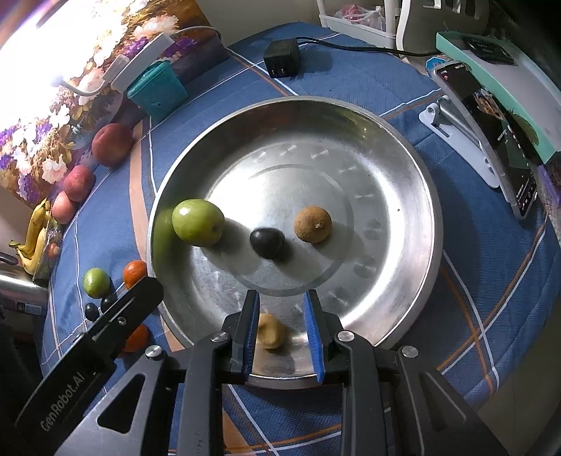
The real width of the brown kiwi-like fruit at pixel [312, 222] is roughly 2.6 cm.
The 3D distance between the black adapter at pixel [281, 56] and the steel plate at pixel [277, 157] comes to 15.1 cm.
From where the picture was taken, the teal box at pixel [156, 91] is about 22.8 cm away.
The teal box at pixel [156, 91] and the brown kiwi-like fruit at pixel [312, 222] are 31.3 cm apart.
